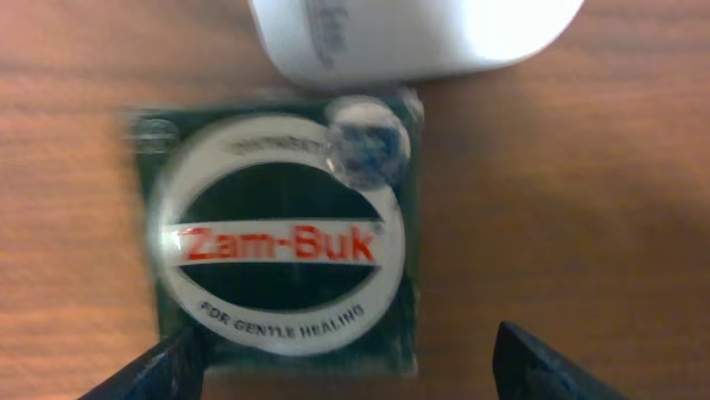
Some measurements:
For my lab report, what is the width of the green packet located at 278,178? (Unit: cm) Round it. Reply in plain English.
For the green packet located at 278,178, the width is 6 cm.
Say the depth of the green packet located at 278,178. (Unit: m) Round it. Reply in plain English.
The camera sees the green packet located at 278,178 at a depth of 0.09 m.
